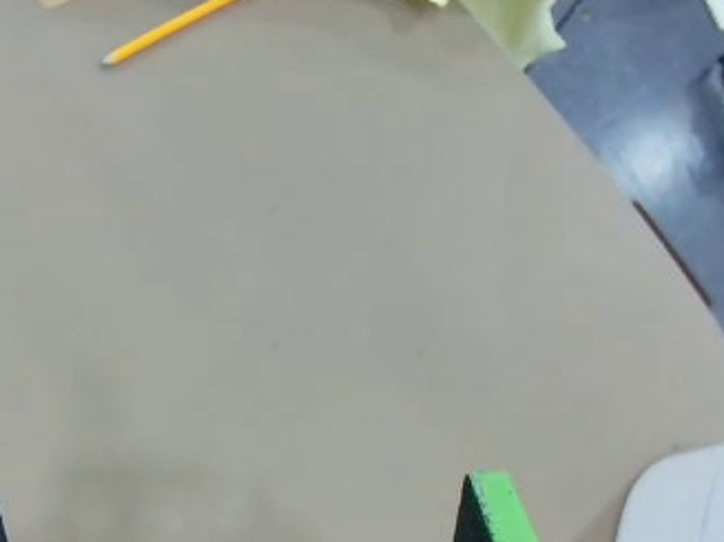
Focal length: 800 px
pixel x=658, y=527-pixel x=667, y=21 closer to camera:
Pixel x=658, y=527.
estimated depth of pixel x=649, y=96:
1.835 m.
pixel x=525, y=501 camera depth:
0.480 m.
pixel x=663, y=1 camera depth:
1.973 m.
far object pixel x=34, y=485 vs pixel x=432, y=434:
Pixel x=432, y=434.
